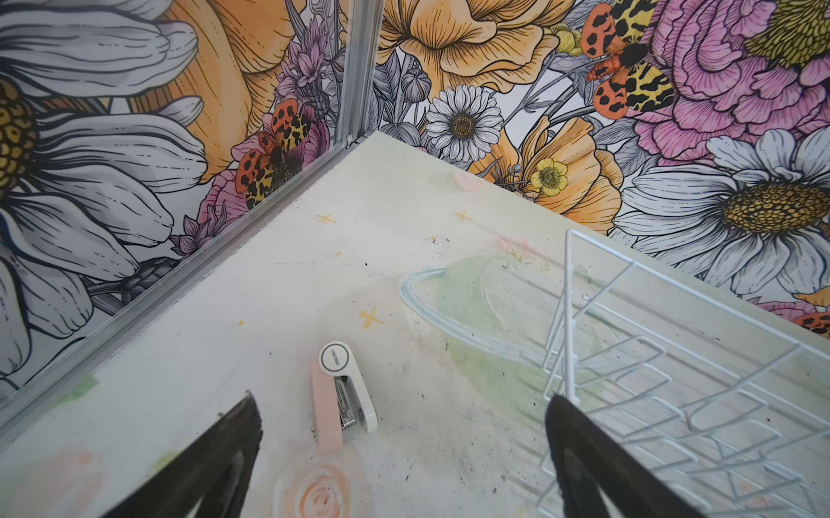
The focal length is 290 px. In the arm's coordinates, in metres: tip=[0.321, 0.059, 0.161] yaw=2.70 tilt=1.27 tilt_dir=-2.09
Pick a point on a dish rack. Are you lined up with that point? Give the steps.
Dish rack: at (658, 374)
Spot straight below the gripper: (349, 496)
Gap right in the picture ≈ 0.332 m
Gap up in the picture ≈ 0.107 m
Picture right, in the arm's axes = (cos(yaw), sin(yaw)) = (cos(2.70), sin(2.70)) = (-0.904, 0.427)
Picture up, in the arm's axes = (-sin(yaw), cos(yaw)) = (-0.427, -0.904)
Move = gap right × picture right + gap up × picture up = 0.332 × (-0.904, 0.427) + 0.107 × (-0.427, -0.904) = (-0.346, 0.045) m
Target = tip + move = (0.321, 0.059) + (-0.346, 0.045) = (-0.025, 0.104) m
Length of the move = √((-0.346)² + 0.045²) = 0.349 m
Lined up (within 0.02 m)? 0.349 ≥ 0.02, so no
